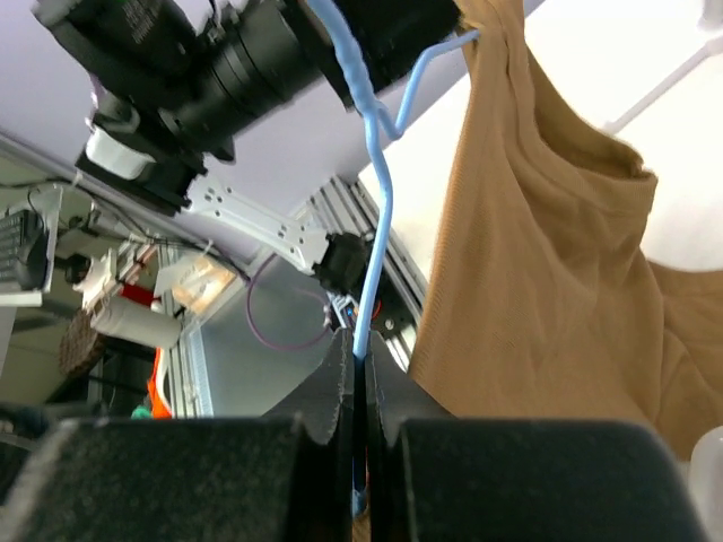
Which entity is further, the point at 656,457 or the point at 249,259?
the point at 249,259

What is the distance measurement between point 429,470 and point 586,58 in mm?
817

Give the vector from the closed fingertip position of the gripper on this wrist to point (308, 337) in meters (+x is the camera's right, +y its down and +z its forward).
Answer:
(-0.101, 0.091, 0.654)

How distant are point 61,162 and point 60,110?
0.312 ft

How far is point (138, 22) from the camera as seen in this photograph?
22.4 centimetres

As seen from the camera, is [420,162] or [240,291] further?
[240,291]

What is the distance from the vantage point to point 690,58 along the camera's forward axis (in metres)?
0.570

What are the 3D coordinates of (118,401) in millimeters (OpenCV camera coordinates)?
(-1340, 679, 2370)

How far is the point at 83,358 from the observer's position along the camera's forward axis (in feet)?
5.953

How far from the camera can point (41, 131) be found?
0.710 metres

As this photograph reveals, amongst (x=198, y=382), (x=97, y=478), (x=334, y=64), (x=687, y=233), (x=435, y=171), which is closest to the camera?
(x=97, y=478)

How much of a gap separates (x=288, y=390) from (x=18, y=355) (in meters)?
2.486

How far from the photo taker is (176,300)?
3.685 ft

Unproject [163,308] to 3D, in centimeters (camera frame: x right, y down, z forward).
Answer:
(-53.3, 8.7, 115.7)

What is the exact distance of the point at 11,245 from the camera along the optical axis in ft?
2.428

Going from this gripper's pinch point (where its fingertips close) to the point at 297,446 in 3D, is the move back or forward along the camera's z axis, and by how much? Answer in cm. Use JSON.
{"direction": "back", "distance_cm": 11.2}

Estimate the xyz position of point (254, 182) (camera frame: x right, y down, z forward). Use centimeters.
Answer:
(-22.3, -18.8, 88.7)

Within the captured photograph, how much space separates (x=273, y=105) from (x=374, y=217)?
573 millimetres

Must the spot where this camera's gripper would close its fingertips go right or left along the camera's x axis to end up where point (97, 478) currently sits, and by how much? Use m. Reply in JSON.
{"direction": "left", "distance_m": 0.017}

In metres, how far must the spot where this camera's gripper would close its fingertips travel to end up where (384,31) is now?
0.188

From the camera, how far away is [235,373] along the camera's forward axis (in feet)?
2.901

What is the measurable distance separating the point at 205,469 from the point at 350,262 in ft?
2.019

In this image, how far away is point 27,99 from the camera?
2.210 ft

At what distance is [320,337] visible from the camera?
782 millimetres

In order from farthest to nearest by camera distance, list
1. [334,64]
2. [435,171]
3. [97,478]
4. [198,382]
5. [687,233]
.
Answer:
[198,382], [435,171], [687,233], [334,64], [97,478]

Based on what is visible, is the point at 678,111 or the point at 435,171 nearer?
the point at 678,111

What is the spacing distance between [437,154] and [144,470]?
812 millimetres
